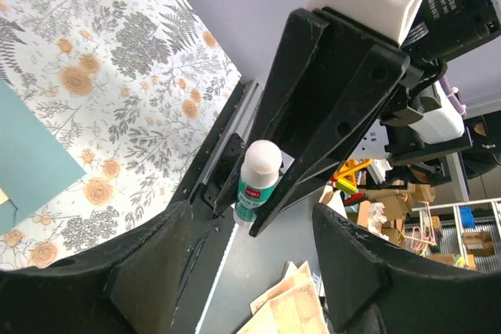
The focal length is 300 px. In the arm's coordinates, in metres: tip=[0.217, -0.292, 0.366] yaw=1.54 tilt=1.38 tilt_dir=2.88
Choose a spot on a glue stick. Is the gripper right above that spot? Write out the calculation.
Glue stick: at (260, 168)
Spot straight below the gripper: (28, 258)
Gap right in the image ≈ -0.009 m (measured in the arm's xy plane; from this camera angle, the point appears right of the landing spot)
Gap up in the image ≈ 0.015 m
Image right, in the arm's axes = (cos(yaw), sin(yaw)) = (cos(1.54), sin(1.54)) = (0.031, 1.000)
Image up, in the arm's axes = (-sin(yaw), cos(yaw)) = (-1.000, 0.031)
Move = gap right × image right + gap up × image up = -0.009 × (0.031, 1.000) + 0.015 × (-1.000, 0.031) = (-0.015, -0.009) m
Goal = tip + move = (0.217, -0.292) + (-0.015, -0.009) = (0.202, -0.301) m
Length of the move = √((-0.015)² + (-0.009)²) = 0.017 m
Lined up (within 0.02 m)? 0.017 < 0.02, so yes
